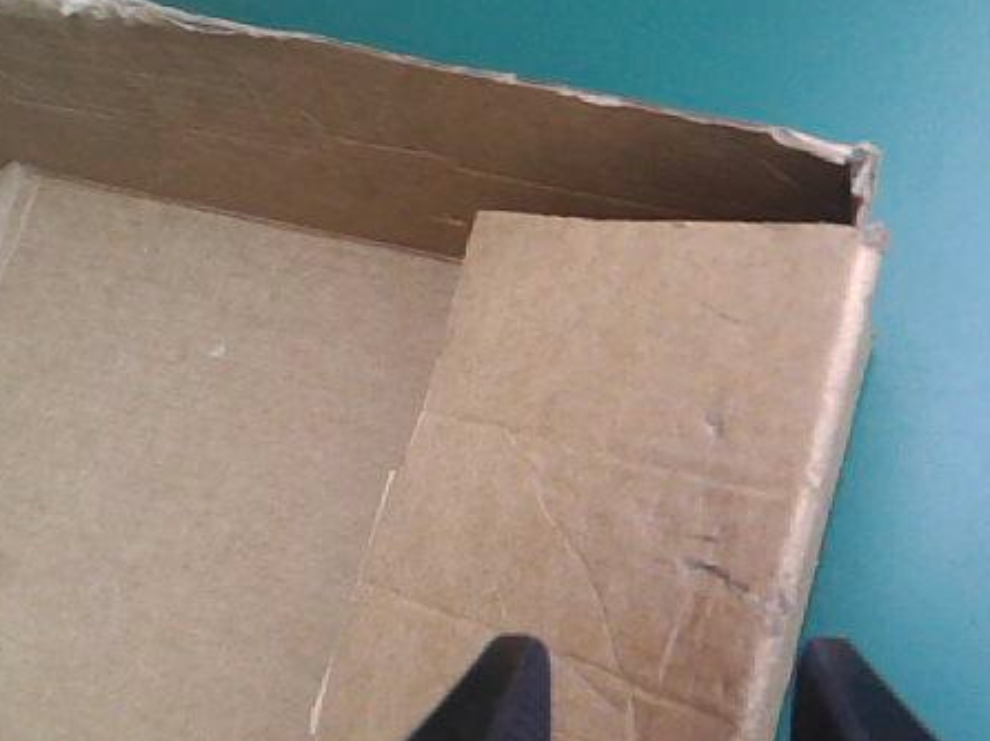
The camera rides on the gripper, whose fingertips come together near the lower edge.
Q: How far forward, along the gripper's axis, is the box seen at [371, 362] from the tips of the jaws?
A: Around 0.184 m.
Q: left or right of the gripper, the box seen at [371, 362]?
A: Left.
